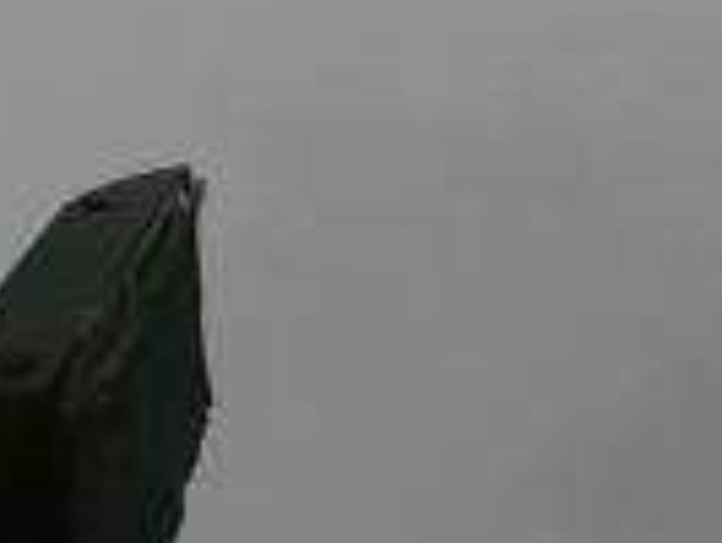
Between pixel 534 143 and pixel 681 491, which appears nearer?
pixel 681 491

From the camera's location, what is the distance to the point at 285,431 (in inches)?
6.50

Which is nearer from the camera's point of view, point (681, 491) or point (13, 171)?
point (681, 491)

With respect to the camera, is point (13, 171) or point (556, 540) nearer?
point (556, 540)

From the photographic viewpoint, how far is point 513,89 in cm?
19.4

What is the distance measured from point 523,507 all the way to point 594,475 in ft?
0.034

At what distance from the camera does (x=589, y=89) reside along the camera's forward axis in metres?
0.192

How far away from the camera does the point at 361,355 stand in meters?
0.170

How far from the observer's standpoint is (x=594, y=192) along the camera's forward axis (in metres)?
0.181

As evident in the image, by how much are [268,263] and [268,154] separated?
2.1cm

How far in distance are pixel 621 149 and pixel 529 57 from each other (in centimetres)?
2.5

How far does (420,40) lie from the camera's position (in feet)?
0.666

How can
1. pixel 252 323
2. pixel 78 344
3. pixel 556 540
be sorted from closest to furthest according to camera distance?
pixel 78 344, pixel 556 540, pixel 252 323

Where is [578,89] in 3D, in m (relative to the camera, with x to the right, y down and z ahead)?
(0.036, -0.030, 0.193)

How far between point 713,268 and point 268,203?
6.9 cm

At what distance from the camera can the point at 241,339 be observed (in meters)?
0.174

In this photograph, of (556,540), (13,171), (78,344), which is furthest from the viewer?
(13,171)

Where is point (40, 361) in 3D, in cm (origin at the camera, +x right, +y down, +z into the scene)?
(-1.9, 0.5, 7.2)

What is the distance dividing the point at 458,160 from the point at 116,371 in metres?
0.117

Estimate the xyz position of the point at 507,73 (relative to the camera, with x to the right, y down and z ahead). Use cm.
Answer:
(2.5, -3.4, 19.6)

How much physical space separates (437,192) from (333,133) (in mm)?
22

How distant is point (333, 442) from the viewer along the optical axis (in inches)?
6.44

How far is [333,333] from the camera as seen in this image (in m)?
0.173
